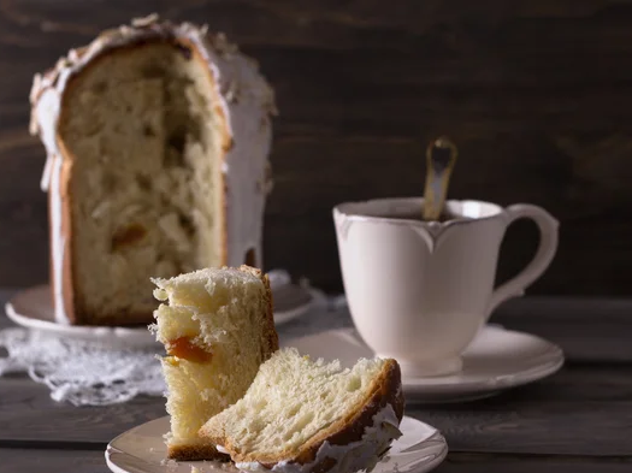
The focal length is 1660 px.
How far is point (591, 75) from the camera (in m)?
1.09
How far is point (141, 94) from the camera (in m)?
0.98
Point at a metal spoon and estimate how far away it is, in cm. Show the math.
Location: (437, 176)
Endpoints: (431, 220), (444, 136)
Size in pixels = sqrt((444 - 431)^2 + (220 - 136)^2) = 85 px
True size ≈ 4.5 cm
Distance = focal length * true size / size in pixels = 1660 * 4.5 / 85 = 87.9 cm
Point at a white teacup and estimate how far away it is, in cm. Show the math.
Location: (430, 276)
Endpoints: (348, 300), (555, 237)
Size in pixels = sqrt((555 - 348)^2 + (300 - 237)^2) = 216 px
True size ≈ 10.9 cm
Distance = focal length * true size / size in pixels = 1660 * 10.9 / 216 = 83.8 cm
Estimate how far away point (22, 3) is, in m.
1.12
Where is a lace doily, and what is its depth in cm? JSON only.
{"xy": [111, 362], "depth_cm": 89.9}
